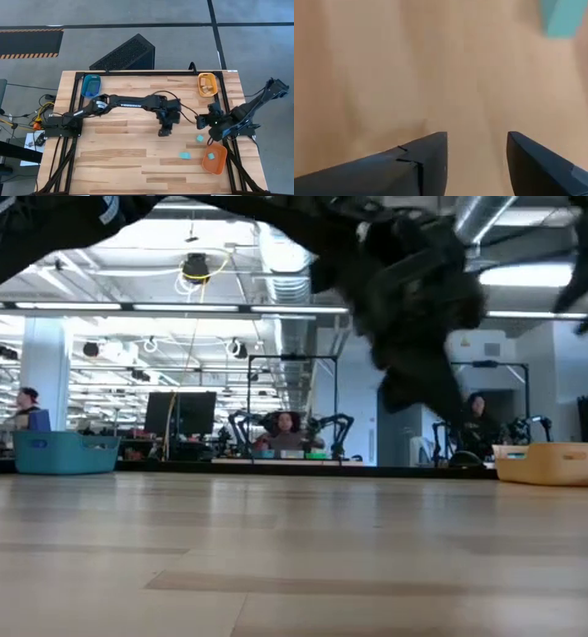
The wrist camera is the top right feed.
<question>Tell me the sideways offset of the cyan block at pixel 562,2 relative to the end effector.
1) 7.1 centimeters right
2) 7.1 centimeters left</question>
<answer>1) 7.1 centimeters right</answer>
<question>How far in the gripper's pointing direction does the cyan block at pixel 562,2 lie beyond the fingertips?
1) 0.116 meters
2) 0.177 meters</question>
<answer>1) 0.116 meters</answer>
